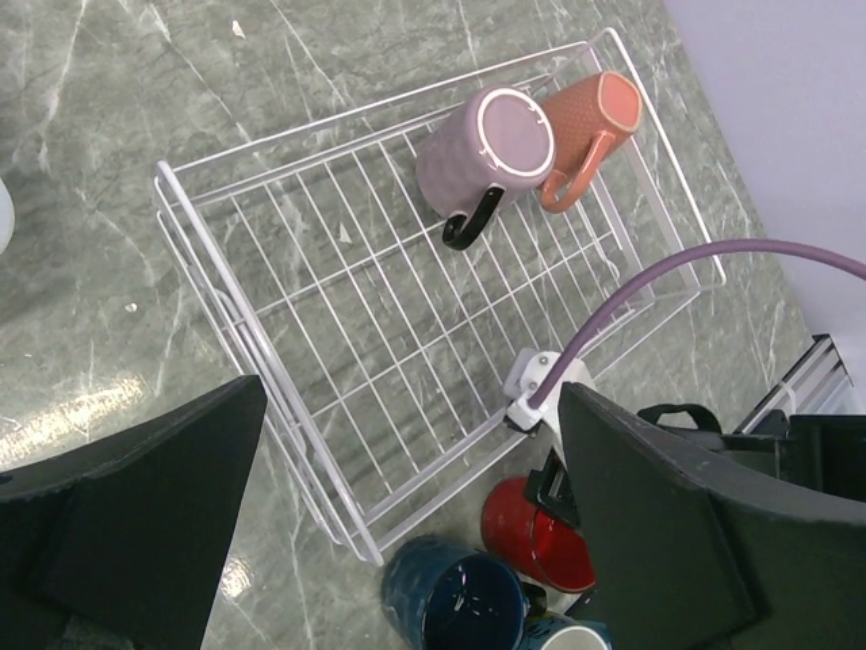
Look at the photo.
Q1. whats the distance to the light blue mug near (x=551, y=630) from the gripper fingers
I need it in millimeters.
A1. Around 331 millimeters to the light blue mug near (x=551, y=630).

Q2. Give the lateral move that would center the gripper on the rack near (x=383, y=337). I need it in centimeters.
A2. 3.9 centimeters left.

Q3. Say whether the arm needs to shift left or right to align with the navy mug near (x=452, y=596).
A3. For the navy mug near (x=452, y=596), it's right.

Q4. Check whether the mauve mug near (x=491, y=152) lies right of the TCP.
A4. Yes.

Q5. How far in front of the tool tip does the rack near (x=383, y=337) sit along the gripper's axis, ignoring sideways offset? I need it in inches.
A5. That'd be 8.3 inches.

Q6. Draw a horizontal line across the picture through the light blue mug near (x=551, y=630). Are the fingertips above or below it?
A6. In the picture, the fingertips are above the light blue mug near (x=551, y=630).

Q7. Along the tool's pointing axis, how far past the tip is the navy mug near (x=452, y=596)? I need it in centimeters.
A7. About 2.6 centimeters along the axis.

